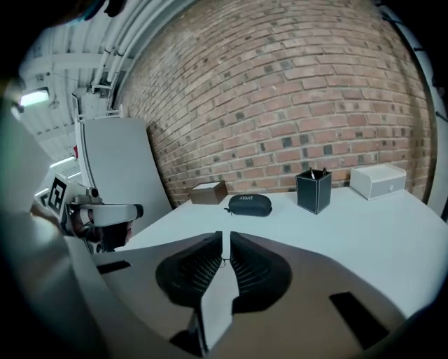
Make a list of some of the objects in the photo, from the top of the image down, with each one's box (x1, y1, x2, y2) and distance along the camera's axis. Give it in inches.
- black pen holder: [295, 170, 332, 215], 10.5 in
- brown tissue box: [188, 181, 227, 204], 21.4 in

